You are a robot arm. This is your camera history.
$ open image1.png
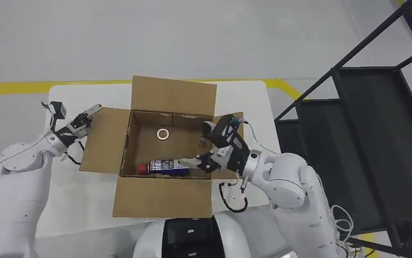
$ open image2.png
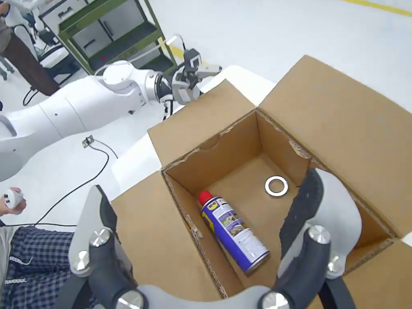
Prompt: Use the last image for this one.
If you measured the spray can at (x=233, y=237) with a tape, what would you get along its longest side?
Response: 20.2 cm

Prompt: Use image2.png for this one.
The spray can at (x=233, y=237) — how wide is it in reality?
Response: 6.6 cm

